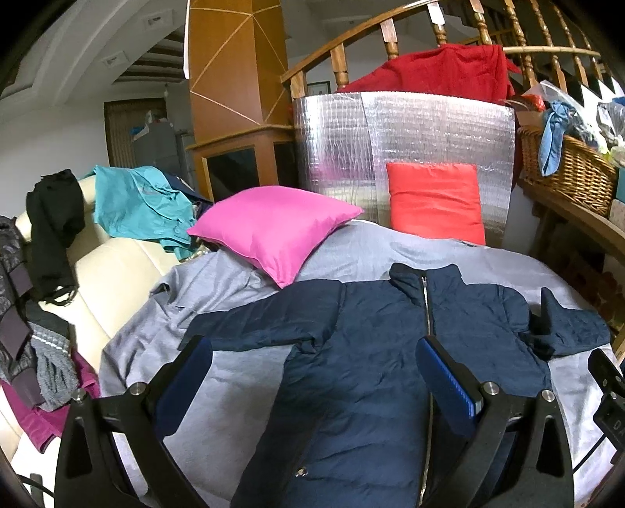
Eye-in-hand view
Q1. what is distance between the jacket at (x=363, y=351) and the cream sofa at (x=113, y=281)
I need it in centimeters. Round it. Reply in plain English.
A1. distance from the jacket at (x=363, y=351) to the cream sofa at (x=113, y=281) is roughly 62cm

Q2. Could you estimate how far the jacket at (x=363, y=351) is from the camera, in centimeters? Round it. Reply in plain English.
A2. Relative to the camera, the jacket at (x=363, y=351) sits at a depth of 39cm.

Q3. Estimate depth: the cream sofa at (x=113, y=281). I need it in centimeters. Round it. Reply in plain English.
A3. The cream sofa at (x=113, y=281) sits 46cm from the camera.

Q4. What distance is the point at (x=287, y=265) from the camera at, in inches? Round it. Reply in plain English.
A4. The camera is separated from the point at (x=287, y=265) by 22in.

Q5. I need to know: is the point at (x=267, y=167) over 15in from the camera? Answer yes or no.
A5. yes

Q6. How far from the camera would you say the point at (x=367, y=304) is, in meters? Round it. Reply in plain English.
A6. Seen from the camera, the point at (x=367, y=304) lies at a depth of 0.48m.

